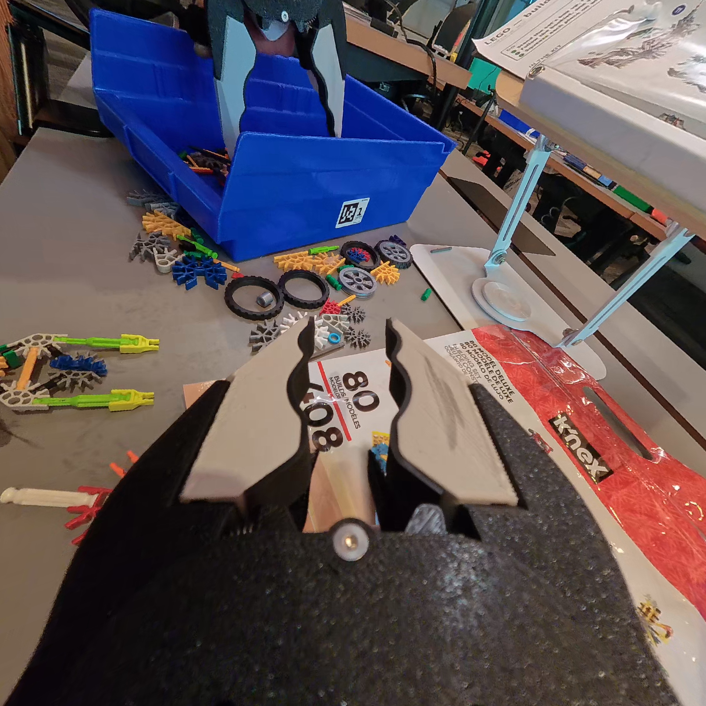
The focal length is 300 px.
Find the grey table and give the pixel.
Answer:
[95, 305]

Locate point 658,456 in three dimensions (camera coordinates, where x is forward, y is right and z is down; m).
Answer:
(0.262, 0.271, 0.091)

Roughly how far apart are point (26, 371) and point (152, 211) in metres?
0.181

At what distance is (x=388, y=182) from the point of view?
0.311 m

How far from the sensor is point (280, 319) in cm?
23.3

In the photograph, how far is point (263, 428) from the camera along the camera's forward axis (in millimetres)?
78

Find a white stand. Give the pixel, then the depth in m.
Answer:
[508, 290], 0.354 m

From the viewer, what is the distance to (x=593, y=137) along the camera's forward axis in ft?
0.703

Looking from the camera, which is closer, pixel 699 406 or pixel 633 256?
pixel 699 406

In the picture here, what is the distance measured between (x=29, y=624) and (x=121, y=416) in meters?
0.082

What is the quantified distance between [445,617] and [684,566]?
280mm

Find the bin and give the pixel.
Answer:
[305, 191]

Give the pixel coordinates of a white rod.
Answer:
[46, 496]

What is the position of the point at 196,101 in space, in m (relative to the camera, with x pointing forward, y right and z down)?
(0.312, -0.165, -0.265)

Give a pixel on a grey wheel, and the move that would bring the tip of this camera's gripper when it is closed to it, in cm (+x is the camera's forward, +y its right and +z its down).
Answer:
[357, 281], offset (13.3, 0.4, -5.4)

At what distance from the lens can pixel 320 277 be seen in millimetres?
269

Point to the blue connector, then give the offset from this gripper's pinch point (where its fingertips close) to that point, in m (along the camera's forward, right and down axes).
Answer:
[198, 271], offset (0.078, -0.120, -0.048)

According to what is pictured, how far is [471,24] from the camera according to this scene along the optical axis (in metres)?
0.846

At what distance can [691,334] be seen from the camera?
990 millimetres

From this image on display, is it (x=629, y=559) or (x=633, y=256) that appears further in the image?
(x=633, y=256)

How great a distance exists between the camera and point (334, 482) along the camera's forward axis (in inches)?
6.52

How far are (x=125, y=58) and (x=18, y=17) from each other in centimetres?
19.1

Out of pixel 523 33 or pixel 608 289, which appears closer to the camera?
pixel 523 33
